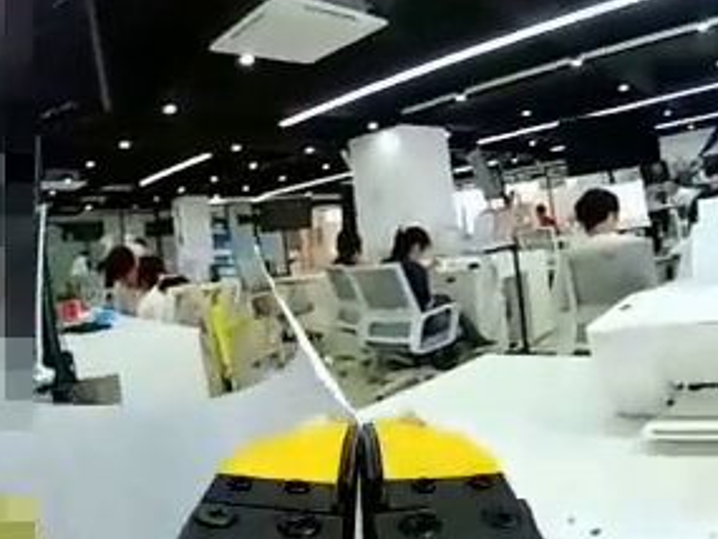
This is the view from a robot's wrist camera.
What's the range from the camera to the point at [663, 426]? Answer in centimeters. 55.4 cm.
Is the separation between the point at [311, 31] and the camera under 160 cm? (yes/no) No.
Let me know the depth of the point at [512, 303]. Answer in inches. 152.7 in.
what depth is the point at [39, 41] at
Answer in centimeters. 62.1 cm.
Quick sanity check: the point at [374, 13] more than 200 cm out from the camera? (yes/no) Yes.
